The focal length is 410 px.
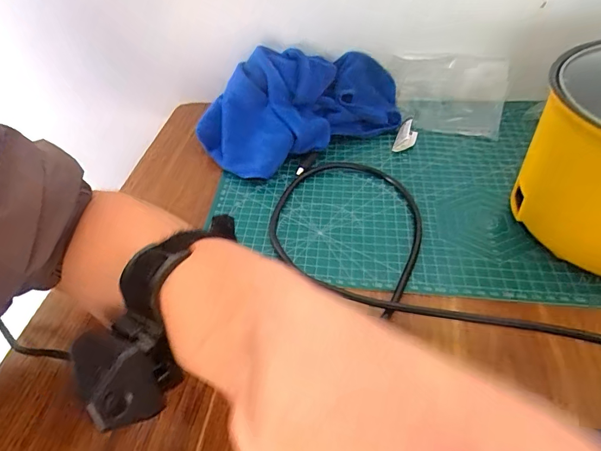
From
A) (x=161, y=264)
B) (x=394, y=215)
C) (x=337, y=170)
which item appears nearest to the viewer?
(x=161, y=264)

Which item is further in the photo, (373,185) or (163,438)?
(373,185)

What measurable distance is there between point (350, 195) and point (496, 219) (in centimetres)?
13.5

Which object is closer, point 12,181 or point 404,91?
point 12,181

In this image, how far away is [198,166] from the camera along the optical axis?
1.570 feet

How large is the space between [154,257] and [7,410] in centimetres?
19.6

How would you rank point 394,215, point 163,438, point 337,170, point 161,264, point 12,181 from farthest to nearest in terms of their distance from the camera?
point 337,170
point 394,215
point 163,438
point 12,181
point 161,264

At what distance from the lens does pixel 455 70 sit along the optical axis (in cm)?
49.9

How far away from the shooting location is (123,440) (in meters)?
0.266

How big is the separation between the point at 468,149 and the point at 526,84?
0.404 feet

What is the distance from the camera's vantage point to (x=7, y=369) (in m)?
0.300

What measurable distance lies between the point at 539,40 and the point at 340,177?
0.280 metres

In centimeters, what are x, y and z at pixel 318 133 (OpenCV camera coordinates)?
(2.0, -10.5, 47.3)

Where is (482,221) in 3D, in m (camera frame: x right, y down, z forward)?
(0.165, -0.003, 0.395)

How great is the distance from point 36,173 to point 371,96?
1.242ft

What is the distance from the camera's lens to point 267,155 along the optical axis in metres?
0.445

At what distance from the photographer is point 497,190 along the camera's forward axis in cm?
42.6

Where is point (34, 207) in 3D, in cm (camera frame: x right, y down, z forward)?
(-15.9, -1.1, 23.3)

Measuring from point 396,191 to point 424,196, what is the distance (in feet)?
0.091

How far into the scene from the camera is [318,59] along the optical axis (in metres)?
0.493

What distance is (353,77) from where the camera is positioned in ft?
1.593

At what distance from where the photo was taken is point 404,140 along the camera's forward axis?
47.4 cm
